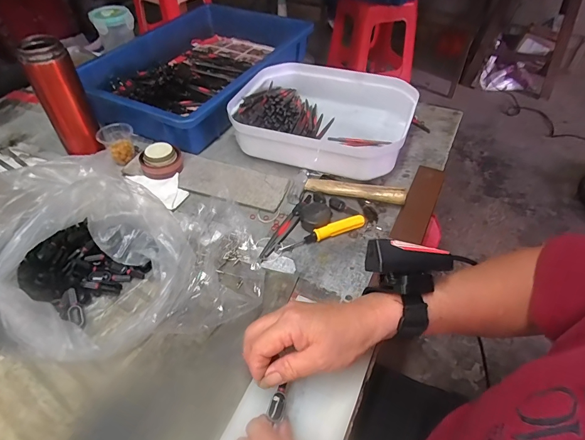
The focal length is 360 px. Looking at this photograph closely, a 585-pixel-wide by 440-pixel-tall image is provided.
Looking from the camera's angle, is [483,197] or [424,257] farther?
[483,197]

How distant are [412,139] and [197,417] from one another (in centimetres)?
50.8

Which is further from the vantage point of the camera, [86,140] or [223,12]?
[223,12]

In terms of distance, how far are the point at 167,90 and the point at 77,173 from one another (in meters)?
0.288

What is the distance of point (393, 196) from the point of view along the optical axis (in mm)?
487

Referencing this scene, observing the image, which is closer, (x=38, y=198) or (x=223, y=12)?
(x=38, y=198)

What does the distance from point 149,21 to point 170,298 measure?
7.216 ft

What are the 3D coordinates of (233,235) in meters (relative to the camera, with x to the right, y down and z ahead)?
(-0.075, 0.020, 0.463)

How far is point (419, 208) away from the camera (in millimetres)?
548

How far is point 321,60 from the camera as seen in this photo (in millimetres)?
2600

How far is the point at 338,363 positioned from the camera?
0.296 m

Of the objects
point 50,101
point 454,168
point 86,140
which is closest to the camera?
point 50,101

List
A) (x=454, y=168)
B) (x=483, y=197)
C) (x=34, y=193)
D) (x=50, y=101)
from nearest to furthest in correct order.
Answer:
1. (x=34, y=193)
2. (x=50, y=101)
3. (x=483, y=197)
4. (x=454, y=168)

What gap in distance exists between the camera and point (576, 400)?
20.2cm

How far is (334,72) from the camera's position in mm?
640

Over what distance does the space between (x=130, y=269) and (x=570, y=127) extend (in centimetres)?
211.5

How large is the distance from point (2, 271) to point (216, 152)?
1.116 ft

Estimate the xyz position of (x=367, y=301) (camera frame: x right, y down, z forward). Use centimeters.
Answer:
(6.6, 7.2, 32.2)

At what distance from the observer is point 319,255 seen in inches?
17.59

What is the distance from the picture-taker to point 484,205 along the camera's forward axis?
1.402m

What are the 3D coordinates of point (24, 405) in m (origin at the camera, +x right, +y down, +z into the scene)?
(-0.247, 0.170, 0.336)

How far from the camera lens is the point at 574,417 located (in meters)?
0.198
